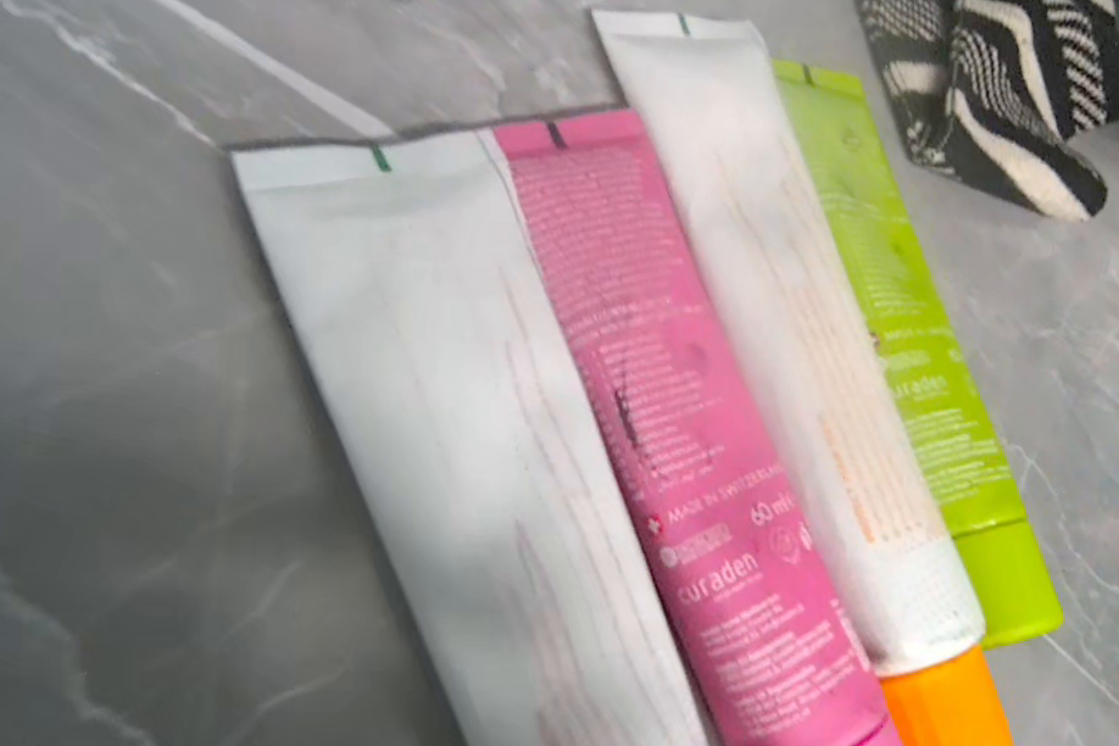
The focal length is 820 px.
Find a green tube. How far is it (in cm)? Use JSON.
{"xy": [895, 322], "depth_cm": 19.4}
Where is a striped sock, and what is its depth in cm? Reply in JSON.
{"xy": [995, 16], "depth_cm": 27.4}
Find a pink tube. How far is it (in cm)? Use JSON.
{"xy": [655, 422], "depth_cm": 15.1}
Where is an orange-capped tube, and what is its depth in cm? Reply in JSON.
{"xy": [794, 345], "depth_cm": 17.2}
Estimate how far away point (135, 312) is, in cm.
12.4
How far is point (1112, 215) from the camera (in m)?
0.33
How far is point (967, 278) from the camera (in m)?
0.25
